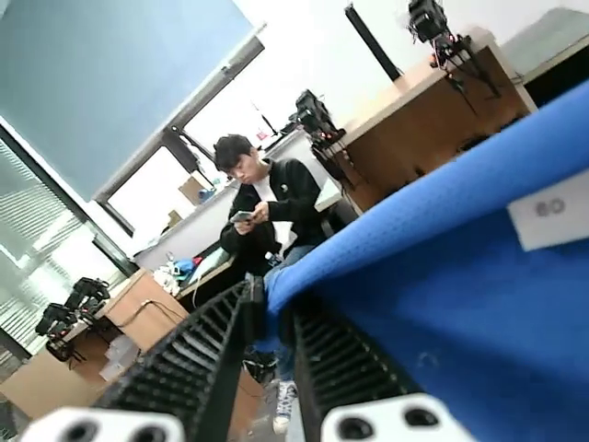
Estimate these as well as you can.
Question: Checking: how far is the spot at column 94, row 81 from my camera right now?
Answer: Around 223.3 cm

Question: Give me the depth of the spot at column 427, row 405.
Answer: Around 7.4 cm

Question: How far into the scene is the spot at column 107, row 74, counting from the camera?
Answer: Around 220.2 cm

Question: How far is the spot at column 94, row 81 away from the spot at column 337, row 389?
Answer: Around 249.0 cm

Question: So how far away from us is the spot at column 123, row 59 in this picture?
Answer: Around 214.8 cm

Question: How far away from the viewer does the spot at column 350, row 382 sit?
Answer: Around 8.7 cm

